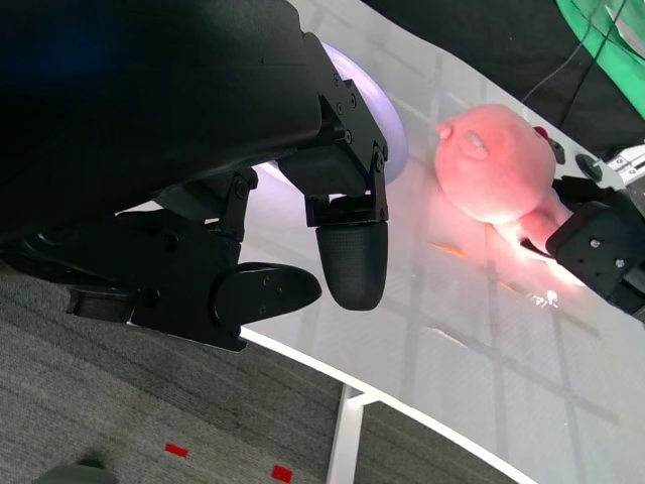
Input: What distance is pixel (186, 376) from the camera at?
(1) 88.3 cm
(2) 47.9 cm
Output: 1
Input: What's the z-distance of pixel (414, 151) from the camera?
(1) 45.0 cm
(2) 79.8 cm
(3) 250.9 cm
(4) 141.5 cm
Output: 1
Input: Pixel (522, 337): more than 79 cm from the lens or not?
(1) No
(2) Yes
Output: 1
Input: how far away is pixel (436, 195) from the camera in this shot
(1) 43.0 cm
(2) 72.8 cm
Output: 1
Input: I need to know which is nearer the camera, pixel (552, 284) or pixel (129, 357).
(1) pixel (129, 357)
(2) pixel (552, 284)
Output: 2
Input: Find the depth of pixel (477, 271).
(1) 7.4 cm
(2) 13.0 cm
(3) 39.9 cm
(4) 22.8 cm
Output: 3
